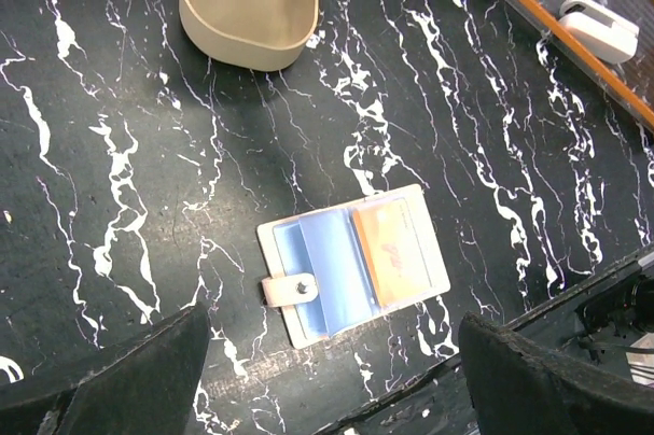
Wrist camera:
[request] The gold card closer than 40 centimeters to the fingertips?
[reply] yes
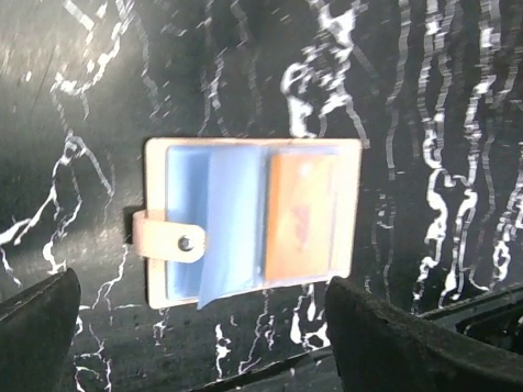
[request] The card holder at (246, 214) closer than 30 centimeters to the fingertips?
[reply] yes
